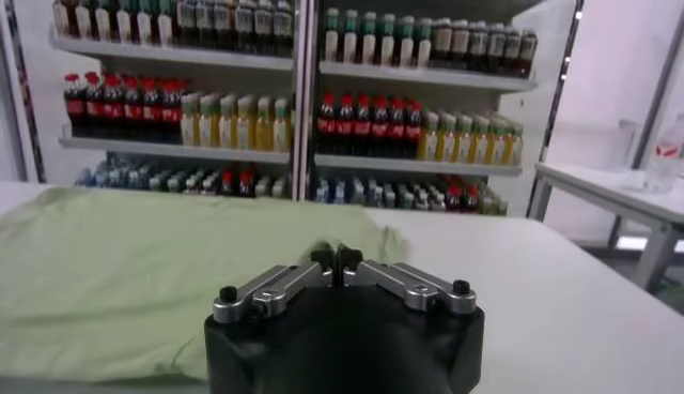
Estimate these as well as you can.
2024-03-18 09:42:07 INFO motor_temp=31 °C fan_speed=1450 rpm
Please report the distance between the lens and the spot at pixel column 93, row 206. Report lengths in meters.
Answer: Somewhere near 0.57 meters.
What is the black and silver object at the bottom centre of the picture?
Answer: It is a gripper with two metal-linked jaws.
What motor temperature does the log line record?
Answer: The log line records a motor temperature of 31 °C.
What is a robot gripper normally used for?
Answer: It is normally used for grasping and holding objects.
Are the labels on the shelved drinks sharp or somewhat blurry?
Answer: Somewhat blurry
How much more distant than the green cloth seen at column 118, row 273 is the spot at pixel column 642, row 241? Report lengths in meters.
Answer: My estimate is 1.91 meters.
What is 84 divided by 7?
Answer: 84 divided by 7 is 12.
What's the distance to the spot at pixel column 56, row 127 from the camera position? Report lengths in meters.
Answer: About 1.54 meters from the camera.
